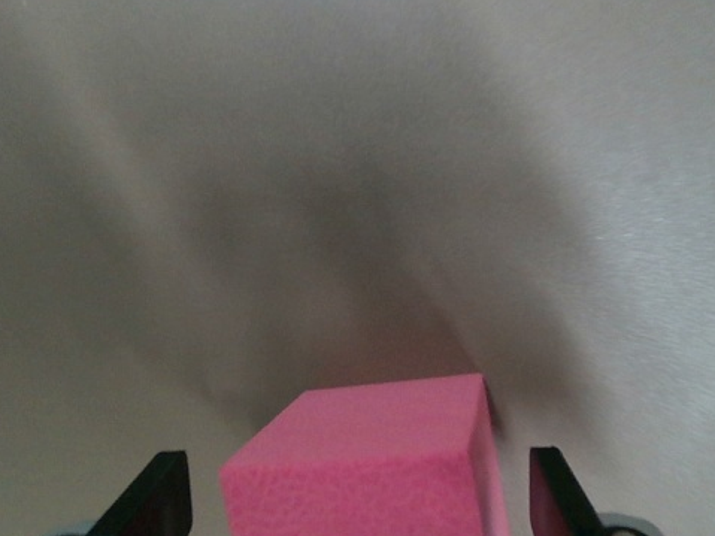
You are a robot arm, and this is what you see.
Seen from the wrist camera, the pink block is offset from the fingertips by 0.3 cm to the right.
